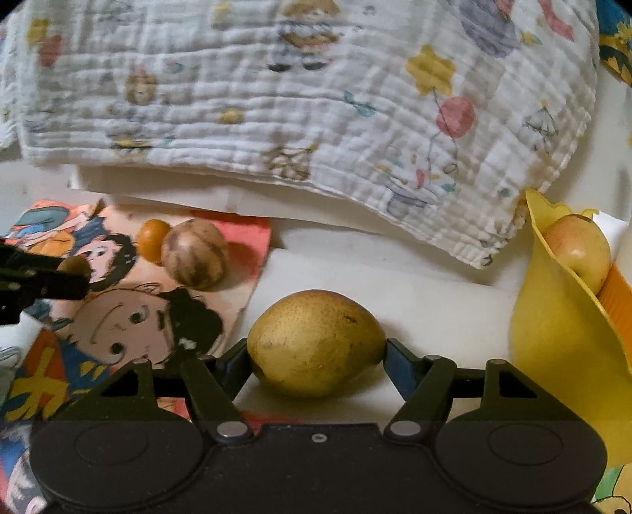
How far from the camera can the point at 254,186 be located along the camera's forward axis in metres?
0.21

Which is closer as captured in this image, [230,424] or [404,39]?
[230,424]

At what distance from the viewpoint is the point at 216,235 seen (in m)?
0.20

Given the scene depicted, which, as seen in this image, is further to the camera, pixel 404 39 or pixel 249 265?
pixel 249 265

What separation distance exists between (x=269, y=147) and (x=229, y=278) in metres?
0.10

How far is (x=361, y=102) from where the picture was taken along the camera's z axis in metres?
0.15

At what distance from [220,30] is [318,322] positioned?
182 millimetres

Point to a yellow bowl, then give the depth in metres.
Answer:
(553, 336), 0.114 metres

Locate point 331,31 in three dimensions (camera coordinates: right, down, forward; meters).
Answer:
(0.007, -0.137, 0.126)

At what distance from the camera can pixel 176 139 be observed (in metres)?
0.18

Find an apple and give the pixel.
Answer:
(581, 253)

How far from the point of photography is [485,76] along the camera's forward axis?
0.394ft

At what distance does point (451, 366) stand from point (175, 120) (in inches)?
8.49

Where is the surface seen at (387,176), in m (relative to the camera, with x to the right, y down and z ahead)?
(0.042, -0.059, 0.173)

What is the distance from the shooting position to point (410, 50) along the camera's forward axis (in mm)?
123

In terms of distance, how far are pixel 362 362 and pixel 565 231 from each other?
0.14 metres

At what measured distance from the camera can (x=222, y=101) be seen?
161mm

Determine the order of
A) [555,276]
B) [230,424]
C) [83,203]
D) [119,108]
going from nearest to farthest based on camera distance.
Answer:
[230,424] < [555,276] < [119,108] < [83,203]

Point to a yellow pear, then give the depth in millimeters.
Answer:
(316, 342), 113 millimeters

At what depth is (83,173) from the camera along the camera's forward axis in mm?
204
